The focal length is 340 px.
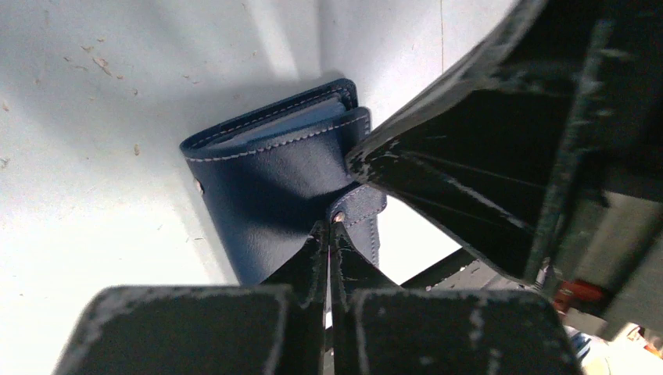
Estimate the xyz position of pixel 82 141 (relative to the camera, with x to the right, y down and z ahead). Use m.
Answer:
(-0.083, -0.015, 0.110)

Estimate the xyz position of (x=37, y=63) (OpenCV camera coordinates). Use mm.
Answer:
(-85, -36, 96)

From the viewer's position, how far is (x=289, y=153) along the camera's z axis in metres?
0.130

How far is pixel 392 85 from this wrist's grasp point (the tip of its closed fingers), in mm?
72

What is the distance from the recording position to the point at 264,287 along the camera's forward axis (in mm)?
35

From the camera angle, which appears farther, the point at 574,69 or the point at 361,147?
the point at 361,147

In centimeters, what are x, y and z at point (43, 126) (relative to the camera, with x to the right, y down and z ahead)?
(-9.0, -1.9, 10.4)

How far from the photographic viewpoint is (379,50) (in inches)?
5.59

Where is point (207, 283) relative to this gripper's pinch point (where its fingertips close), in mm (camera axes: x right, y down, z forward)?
(-59, 27, 11)

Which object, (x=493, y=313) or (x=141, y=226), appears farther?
(x=141, y=226)

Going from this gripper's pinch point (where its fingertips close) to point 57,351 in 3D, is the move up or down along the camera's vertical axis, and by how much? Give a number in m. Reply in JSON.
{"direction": "down", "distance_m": 0.051}

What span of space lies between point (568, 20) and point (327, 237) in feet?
0.305

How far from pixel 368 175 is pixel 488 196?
0.050m

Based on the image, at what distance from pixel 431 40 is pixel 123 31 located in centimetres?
12.0

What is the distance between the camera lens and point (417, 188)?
122 mm

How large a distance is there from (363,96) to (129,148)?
0.095m

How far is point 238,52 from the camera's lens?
11.8 centimetres

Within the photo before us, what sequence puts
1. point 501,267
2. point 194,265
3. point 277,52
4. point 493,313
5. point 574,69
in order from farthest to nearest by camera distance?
point 194,265
point 277,52
point 501,267
point 574,69
point 493,313

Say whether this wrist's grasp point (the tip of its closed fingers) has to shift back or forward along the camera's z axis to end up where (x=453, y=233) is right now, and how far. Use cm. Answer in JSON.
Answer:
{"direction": "back", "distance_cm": 3.5}

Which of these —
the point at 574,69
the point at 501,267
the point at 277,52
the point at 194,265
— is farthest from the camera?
the point at 194,265

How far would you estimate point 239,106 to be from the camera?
0.127m

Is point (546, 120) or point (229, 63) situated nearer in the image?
point (546, 120)

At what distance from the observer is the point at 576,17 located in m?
0.062

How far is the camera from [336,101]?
13.9 cm

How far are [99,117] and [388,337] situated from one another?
0.390 ft

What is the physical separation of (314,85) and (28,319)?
14.6 cm

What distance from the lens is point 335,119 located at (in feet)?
0.440
